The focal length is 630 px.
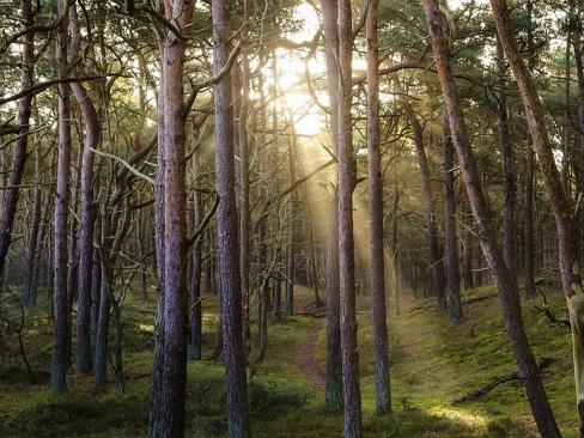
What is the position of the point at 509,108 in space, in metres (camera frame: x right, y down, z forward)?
(8.32, -4.23, 23.57)

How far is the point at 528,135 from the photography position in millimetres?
24343

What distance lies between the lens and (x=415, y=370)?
795 inches

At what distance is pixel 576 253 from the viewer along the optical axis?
8.18 metres

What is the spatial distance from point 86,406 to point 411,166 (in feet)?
90.3

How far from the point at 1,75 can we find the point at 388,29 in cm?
1174

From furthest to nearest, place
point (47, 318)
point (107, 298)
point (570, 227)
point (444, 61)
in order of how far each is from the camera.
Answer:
point (47, 318)
point (107, 298)
point (444, 61)
point (570, 227)

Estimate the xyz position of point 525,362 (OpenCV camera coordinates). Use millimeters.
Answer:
(3399, 2076, 8719)

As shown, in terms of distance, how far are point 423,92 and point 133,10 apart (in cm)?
1661

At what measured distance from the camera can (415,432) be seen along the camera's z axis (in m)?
11.4

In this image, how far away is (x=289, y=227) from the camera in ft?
82.8

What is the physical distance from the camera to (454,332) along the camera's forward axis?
23.4 m

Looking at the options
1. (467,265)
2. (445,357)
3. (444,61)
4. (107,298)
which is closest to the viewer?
(444,61)

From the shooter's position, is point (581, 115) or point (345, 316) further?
point (581, 115)

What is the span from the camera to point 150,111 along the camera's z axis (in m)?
25.2

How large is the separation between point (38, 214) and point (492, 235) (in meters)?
27.4

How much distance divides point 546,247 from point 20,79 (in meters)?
47.0

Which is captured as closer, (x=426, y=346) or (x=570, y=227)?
(x=570, y=227)

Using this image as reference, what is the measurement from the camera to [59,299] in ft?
63.5

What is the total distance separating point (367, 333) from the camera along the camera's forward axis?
27.9m

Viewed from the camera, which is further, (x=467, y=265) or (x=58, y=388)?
(x=467, y=265)

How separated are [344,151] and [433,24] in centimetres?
252

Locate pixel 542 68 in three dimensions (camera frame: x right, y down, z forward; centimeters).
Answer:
(904, -541, 2215)
